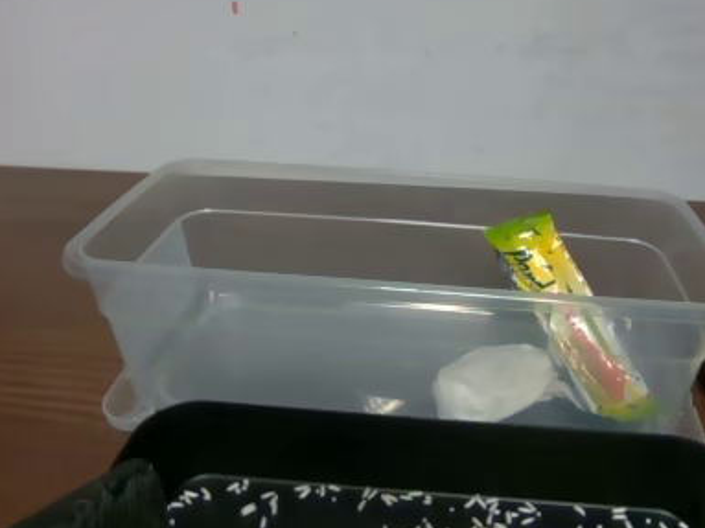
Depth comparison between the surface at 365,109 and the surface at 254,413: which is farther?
The surface at 365,109
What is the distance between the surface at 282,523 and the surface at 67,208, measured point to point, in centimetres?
42.5 cm
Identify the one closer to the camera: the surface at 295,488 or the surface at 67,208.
The surface at 295,488
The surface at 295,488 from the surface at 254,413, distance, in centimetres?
4.3 cm
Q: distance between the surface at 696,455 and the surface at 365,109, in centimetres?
43.5 cm
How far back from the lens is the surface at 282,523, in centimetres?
27.2 cm
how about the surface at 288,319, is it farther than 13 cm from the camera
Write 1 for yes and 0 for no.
1
